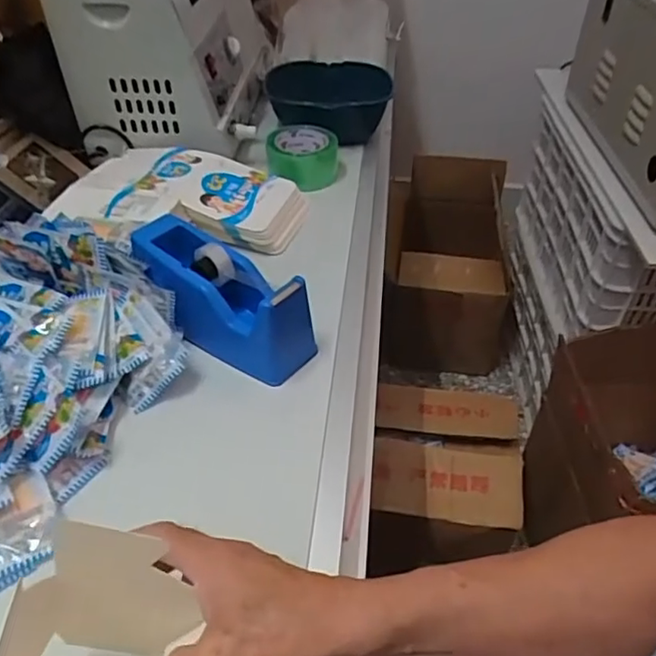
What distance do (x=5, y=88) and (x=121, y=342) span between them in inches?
20.02

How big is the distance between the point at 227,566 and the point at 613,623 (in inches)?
8.38

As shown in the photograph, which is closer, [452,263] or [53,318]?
[53,318]

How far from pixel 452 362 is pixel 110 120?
994 mm

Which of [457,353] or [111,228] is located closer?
[111,228]

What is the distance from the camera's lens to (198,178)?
2.574 ft

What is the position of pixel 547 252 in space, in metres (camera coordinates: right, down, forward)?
(0.503, -0.173, 1.343)

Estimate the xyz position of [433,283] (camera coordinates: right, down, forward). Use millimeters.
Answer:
(250, -105, 1400)

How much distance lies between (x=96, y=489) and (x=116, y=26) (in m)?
0.598

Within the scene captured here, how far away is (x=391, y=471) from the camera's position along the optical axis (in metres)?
0.973

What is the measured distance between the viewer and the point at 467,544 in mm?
886

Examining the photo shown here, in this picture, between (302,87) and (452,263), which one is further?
(452,263)

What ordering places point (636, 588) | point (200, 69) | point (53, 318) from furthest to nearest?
point (200, 69)
point (53, 318)
point (636, 588)

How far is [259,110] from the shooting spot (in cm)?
105.3

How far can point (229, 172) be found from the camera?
2.677 feet

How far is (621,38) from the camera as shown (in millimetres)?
1114

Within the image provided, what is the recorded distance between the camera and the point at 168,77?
818 millimetres

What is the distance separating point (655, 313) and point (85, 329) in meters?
0.921

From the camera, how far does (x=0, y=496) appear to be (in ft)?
1.525

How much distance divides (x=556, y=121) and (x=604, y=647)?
51.32 inches

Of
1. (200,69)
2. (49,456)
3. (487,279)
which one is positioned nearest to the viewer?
(49,456)

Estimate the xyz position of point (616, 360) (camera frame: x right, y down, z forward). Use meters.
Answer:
(0.540, 0.060, 1.084)

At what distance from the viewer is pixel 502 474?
955 mm
